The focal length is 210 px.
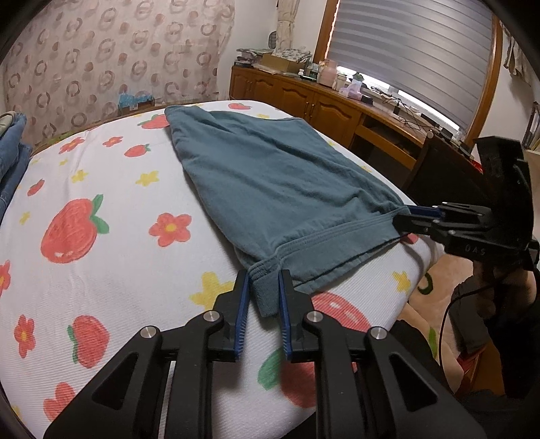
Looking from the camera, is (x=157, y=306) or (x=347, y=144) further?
(x=347, y=144)

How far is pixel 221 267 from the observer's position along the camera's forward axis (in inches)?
5.44

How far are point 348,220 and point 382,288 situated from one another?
0.067 meters

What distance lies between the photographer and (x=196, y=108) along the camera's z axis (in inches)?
10.25

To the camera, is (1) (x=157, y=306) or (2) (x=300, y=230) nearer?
(1) (x=157, y=306)

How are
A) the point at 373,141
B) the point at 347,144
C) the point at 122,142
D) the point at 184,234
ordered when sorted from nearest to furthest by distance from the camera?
1. the point at 184,234
2. the point at 122,142
3. the point at 373,141
4. the point at 347,144

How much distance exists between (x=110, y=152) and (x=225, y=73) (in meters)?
2.063

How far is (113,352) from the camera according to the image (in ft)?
0.268

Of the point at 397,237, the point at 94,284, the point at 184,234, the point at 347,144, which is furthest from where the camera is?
the point at 347,144

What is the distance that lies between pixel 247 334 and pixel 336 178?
0.181 meters

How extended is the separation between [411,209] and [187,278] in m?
0.237

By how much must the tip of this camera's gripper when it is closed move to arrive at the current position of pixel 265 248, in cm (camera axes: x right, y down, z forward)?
(0.1, -2.2, 0.9)

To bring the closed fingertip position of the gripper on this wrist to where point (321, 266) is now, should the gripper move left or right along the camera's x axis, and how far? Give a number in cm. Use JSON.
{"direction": "right", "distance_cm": 4.0}

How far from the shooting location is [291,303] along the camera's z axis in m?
0.087

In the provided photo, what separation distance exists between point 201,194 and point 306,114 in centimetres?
145.9

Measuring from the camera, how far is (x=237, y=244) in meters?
0.139

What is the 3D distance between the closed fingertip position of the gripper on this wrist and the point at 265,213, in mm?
58

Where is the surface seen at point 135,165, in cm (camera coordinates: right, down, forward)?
(-14.6, -7.1, 19.8)

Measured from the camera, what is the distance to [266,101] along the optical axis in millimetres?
1557

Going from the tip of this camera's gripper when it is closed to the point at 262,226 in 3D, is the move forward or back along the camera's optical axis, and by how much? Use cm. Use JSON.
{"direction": "forward", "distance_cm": 2.3}

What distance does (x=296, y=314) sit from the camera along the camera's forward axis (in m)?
0.080

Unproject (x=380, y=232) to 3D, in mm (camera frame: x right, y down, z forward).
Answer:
(110, 4, 177)

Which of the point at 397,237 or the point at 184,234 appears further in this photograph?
the point at 397,237

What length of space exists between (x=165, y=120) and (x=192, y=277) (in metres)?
0.295

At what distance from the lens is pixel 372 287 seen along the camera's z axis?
147 mm

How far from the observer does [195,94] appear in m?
1.619

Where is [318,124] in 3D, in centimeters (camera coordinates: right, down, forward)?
(37.9, -73.1, 131.5)
